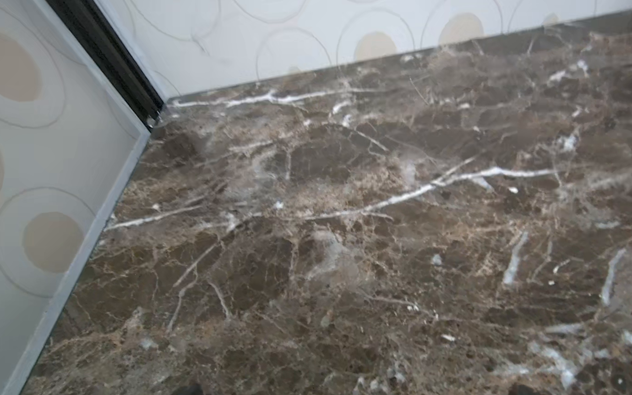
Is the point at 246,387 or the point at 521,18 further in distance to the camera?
the point at 521,18

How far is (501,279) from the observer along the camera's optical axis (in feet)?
0.594

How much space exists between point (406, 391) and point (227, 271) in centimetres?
15.1

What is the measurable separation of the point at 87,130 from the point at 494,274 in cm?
45.0

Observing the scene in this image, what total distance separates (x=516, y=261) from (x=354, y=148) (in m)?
0.164

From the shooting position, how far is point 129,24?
0.424m

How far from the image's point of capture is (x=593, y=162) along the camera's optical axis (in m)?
0.215

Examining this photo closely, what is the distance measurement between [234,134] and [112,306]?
0.616 feet

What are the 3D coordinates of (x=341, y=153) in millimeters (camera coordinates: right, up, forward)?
(26, 38, 293)

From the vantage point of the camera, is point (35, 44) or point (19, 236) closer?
point (19, 236)

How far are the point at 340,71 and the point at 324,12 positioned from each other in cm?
7.2

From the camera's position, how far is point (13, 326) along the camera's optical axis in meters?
0.288

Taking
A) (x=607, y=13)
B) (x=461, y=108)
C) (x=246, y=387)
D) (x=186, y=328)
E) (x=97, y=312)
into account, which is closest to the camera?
(x=246, y=387)

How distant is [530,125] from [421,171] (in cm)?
10.6

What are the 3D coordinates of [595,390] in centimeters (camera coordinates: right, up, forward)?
(14.3, -9.2, 13.3)

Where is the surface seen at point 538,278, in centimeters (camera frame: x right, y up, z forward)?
(14.0, -4.8, 17.5)

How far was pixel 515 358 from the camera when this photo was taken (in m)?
0.152

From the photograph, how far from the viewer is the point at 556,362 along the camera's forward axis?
145mm

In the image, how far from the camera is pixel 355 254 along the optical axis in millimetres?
221

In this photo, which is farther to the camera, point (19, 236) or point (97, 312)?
point (19, 236)

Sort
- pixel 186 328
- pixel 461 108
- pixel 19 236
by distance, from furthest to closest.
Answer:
1. pixel 19 236
2. pixel 461 108
3. pixel 186 328

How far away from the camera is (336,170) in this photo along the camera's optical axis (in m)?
0.280

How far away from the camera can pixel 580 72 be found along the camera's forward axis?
0.280 m
